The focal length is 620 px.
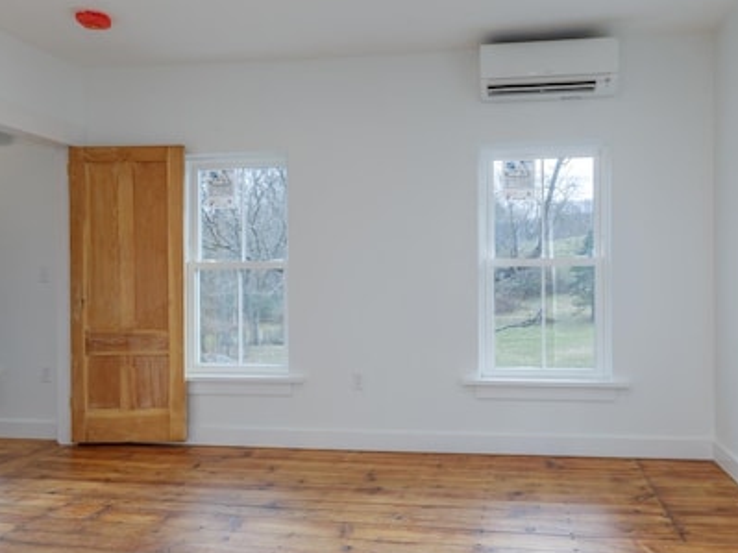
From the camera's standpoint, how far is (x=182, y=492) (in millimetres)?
3402

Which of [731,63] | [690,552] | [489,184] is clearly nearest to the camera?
[690,552]

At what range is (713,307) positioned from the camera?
3719 mm

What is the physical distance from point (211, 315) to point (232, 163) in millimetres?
1078

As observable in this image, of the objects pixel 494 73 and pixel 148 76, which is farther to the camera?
pixel 148 76

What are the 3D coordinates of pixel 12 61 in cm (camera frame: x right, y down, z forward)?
(-217, -131, 398)

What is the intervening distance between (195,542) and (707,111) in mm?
3704

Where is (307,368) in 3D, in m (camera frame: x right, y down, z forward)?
(-0.41, 0.63, 4.27)

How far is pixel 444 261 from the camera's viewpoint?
4.07m

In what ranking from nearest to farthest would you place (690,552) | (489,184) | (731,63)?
1. (690,552)
2. (731,63)
3. (489,184)

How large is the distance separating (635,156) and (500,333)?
1.41 m

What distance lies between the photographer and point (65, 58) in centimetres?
436

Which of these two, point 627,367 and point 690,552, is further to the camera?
point 627,367

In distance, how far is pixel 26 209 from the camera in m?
4.72

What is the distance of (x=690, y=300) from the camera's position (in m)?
3.76

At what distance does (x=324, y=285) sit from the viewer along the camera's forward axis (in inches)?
167

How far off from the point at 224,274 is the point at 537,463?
2458 millimetres

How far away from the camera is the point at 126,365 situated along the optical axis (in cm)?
436

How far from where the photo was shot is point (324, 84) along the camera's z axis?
4.25m

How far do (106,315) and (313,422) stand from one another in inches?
62.7

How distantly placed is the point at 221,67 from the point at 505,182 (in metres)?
2.11

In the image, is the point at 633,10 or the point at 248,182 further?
the point at 248,182

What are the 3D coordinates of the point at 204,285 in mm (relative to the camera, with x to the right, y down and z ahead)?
(-1157, 69, 4502)
